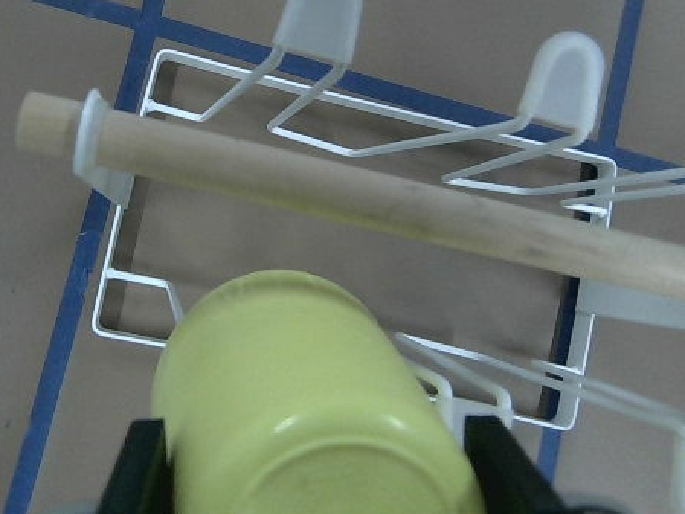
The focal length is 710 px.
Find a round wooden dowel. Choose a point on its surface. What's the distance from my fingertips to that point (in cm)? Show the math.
Where the fingertips would meet: pixel (313, 450), depth ≈ 16.0 cm
Round wooden dowel: pixel (147, 148), depth ≈ 15.6 cm
Ahead = object depth − fingertip depth = 15.6 − 16.0 = -0.4 cm
Right of the fingertips ≈ -3.7 cm
Down from the fingertips ≈ -6.8 cm
Total distance = √(ahead² + right² + down²) = √((-0.4)² + (-3.7)² + (-6.8)²) = 7.8 cm
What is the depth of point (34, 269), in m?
0.32
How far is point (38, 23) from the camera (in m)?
0.33
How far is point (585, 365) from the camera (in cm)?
34.3
